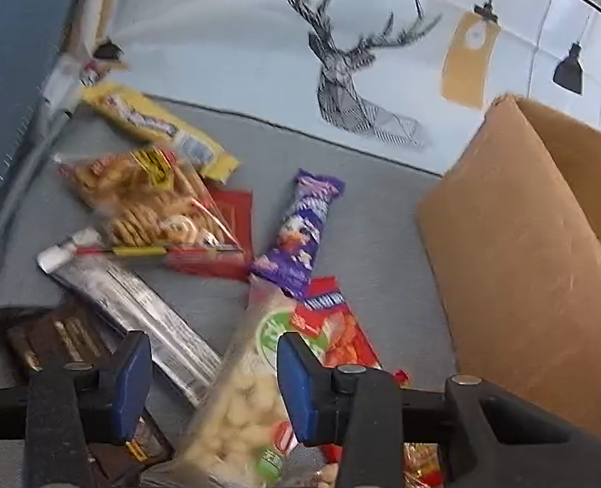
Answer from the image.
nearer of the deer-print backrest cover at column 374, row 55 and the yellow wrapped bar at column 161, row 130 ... the yellow wrapped bar
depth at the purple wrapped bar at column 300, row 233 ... 13.0 inches
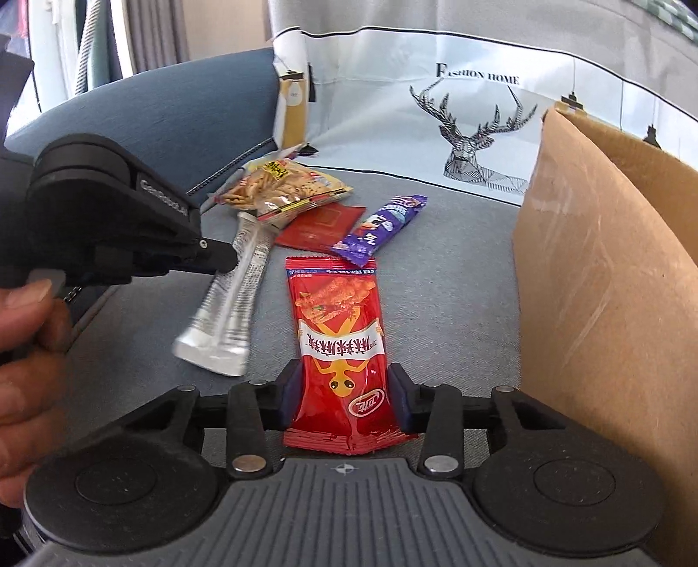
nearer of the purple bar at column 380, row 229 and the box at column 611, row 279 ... the box
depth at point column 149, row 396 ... 6.4 inches
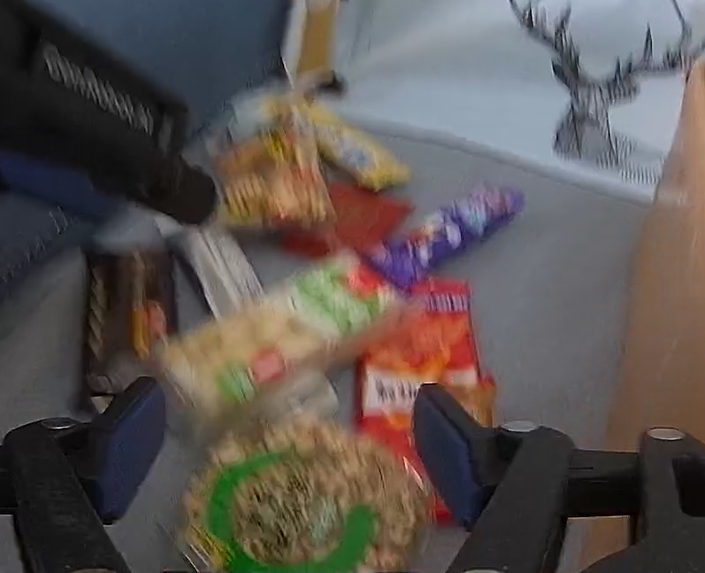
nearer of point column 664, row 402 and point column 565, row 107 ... point column 664, row 402
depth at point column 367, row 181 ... 16.4 inches
